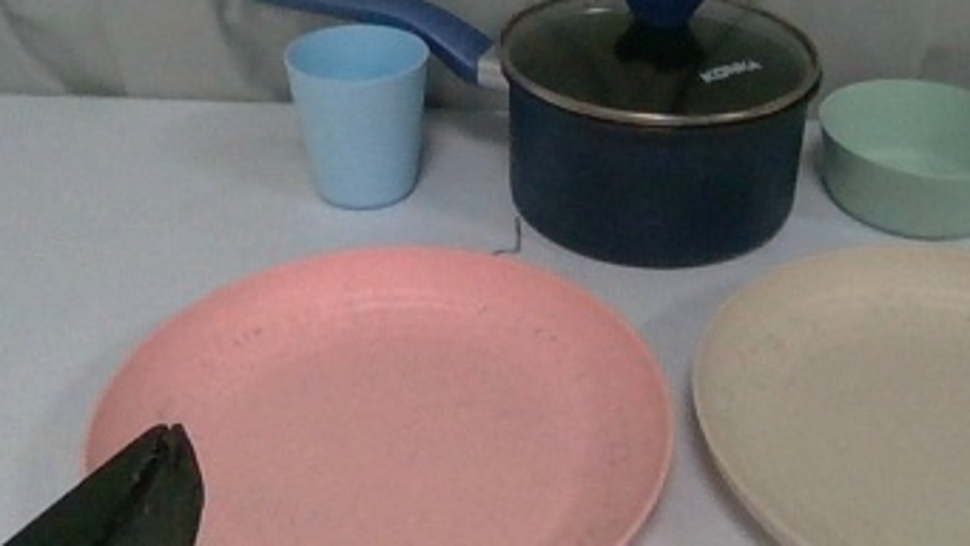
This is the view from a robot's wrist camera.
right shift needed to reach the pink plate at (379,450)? no
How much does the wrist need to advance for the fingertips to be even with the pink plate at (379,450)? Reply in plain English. The forward offset of the pink plate at (379,450) from the gripper's fingertips along the gripper's axis is 0.269 metres.
